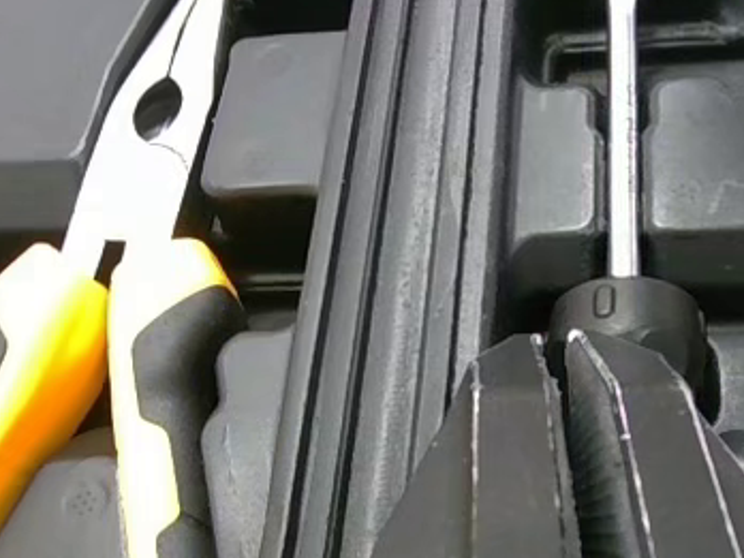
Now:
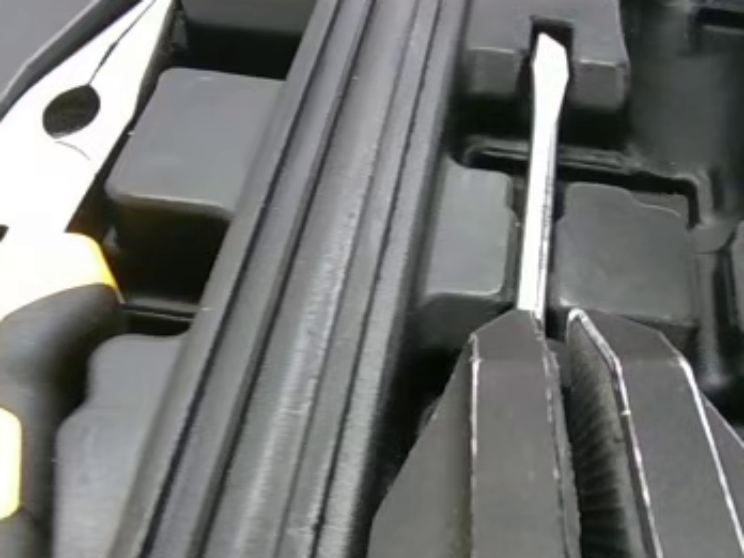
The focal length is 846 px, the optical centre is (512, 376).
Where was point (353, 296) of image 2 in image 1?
[443, 258]
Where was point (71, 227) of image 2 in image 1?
[178, 231]
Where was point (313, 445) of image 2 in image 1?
[423, 420]
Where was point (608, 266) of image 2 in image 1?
[702, 172]
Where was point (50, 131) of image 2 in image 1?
[142, 132]
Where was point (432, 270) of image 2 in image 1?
[519, 211]
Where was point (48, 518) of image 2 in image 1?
[207, 517]
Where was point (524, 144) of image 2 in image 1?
[604, 38]
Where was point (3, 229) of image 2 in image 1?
[121, 245]
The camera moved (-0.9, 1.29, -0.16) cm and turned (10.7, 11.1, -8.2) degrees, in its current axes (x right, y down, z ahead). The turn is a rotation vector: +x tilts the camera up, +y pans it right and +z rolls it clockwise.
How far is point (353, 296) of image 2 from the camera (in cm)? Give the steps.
Match in image 1: (443, 258)
Lens distortion: small
Without the rotation = (443, 258) rotated by (-10.7, -11.1, 8.2) degrees = (282, 395)
Shift in y = 395 - 296 = 99 px
Pixels from centre = 395 - 376 = 19 px
Depth = (focal length * move down - pixels from centre * move ahead) / shift = (846 * 1.29 - 19 * (-0.16)) / 99 = (1091.34 - (-3.04)) / 99 = 1094.38 / 99 = 11.1 cm
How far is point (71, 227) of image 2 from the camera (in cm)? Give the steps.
Match in image 1: (178, 231)
Lens distortion: small
Without the rotation = (178, 231) rotated by (-10.7, -11.1, 8.2) degrees = (-4, 322)
Shift in y = 322 - 227 = 95 px
Pixels from centre = 322 - 376 = -54 px
Depth = (focal length * move down - pixels from centre * move ahead) / shift = (846 * 1.29 - (-54) * (-0.16)) / 95 = (1091.34 - 8.64) / 95 = 1082.7 / 95 = 11.4 cm
